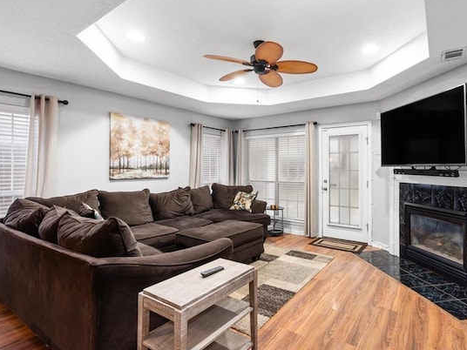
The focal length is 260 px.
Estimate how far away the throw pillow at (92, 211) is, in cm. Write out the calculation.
Edges: (80, 207), (104, 219)
Actual size ~ 23.7 cm
Size in the image = sqrt((104 - 80)**2 + (219 - 207)**2) = 27 px
Depth = focal length * actual size / size in the image = 260 * 23.7 / 27 = 228.2 cm
